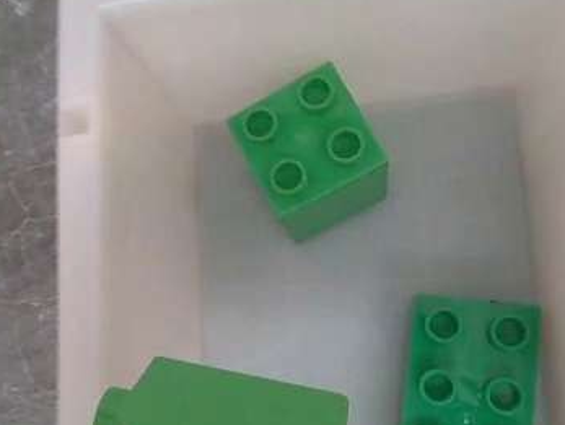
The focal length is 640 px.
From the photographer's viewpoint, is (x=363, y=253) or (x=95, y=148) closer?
(x=95, y=148)

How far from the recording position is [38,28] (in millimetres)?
237

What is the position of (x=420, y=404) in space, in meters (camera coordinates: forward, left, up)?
(0.170, -0.036, -0.051)

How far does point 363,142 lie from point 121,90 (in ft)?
0.198

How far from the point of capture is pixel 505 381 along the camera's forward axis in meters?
0.165

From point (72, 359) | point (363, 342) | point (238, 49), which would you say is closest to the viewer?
point (72, 359)

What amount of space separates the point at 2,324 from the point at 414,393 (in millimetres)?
141

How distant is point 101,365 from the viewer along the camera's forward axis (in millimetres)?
127

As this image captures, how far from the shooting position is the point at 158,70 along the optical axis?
170 millimetres

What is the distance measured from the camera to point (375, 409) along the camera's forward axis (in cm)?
18.9

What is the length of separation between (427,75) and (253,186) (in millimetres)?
61

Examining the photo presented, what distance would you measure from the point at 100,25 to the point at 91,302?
6.2 centimetres

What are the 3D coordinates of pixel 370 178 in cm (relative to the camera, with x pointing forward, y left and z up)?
(17.3, -2.3, 0.9)

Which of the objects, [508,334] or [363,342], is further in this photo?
[363,342]

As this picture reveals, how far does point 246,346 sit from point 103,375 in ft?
0.252

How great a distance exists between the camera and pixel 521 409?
16.6cm

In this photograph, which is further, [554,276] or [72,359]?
[554,276]

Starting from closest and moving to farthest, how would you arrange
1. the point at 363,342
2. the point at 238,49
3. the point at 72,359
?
the point at 72,359, the point at 238,49, the point at 363,342

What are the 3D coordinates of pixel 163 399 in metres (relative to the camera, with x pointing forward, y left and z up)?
(0.076, 0.014, -0.023)

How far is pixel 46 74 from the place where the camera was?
0.232m

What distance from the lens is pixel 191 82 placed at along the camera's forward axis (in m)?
0.180

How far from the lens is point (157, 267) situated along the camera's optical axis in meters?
0.166

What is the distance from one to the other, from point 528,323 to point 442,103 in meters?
0.072
